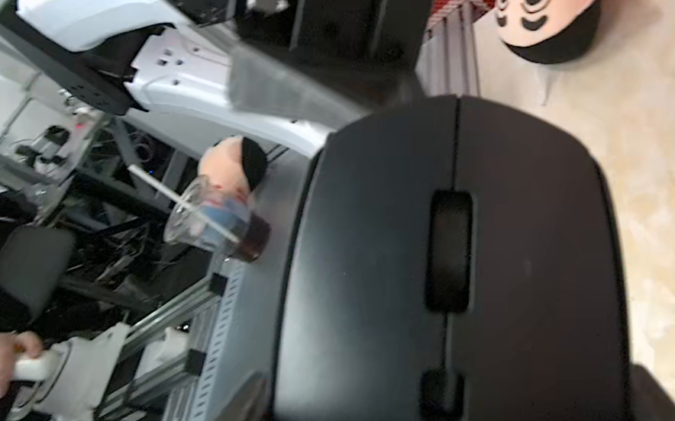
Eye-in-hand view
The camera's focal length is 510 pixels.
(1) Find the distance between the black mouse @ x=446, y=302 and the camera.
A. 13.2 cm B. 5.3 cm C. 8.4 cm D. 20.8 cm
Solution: C
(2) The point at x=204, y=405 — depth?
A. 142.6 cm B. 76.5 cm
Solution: B
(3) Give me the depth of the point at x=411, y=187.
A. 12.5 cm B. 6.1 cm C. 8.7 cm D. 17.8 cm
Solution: C
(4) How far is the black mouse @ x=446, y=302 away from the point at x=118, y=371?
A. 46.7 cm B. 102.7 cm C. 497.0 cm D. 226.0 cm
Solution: B
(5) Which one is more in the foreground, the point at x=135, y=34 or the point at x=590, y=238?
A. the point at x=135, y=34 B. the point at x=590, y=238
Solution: B
